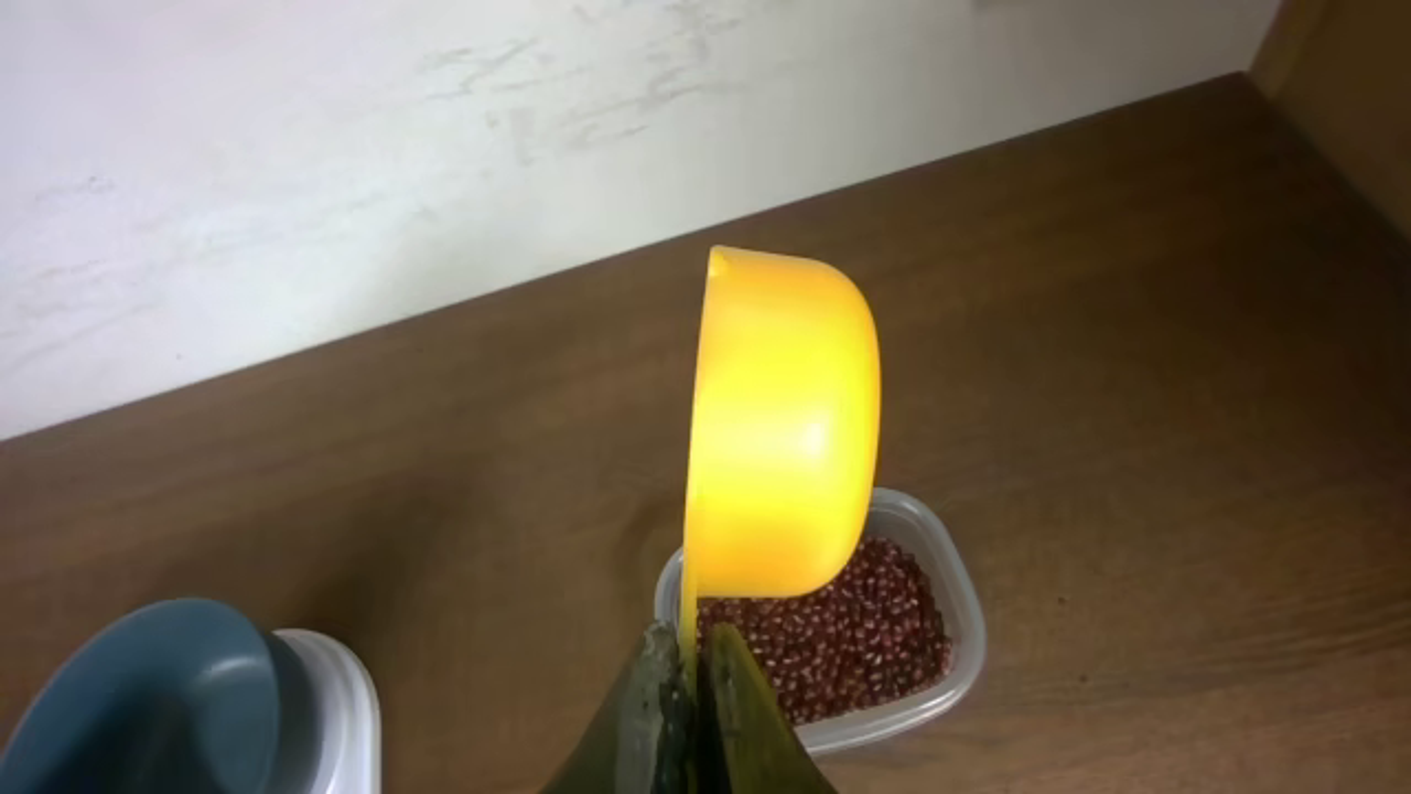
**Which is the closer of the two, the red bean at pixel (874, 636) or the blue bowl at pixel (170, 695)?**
the red bean

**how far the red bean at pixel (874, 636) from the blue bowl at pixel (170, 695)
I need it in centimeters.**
42.4 centimetres

